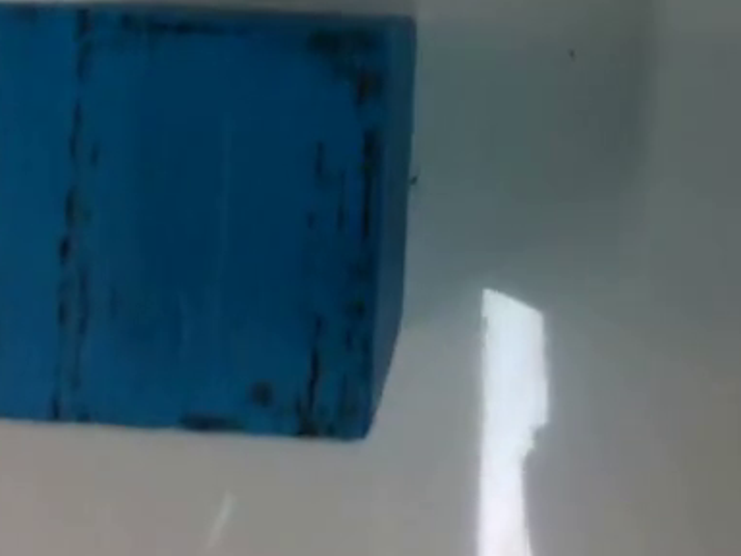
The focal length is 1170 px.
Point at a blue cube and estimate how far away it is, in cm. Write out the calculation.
Pixel: (192, 172)
Endpoints: (177, 426), (197, 11)
Span in the image = sqrt((197 - 177)**2 + (426 - 11)**2) = 415 px
Physical span ~ 4.9 cm
Depth = focal length * physical span / span in the image = 1170 * 4.9 / 415 = 13.8 cm
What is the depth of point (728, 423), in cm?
18.5
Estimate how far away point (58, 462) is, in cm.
19.4
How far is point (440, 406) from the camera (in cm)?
18.8
